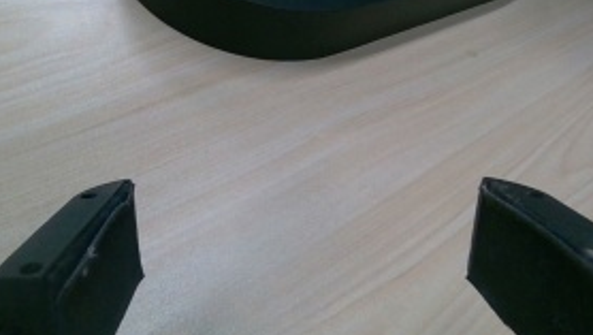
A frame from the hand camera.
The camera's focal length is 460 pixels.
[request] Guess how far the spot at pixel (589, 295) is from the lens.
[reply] 7.0 cm
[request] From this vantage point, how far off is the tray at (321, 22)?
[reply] 21.0 cm
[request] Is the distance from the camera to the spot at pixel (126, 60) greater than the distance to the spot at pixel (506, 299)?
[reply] yes
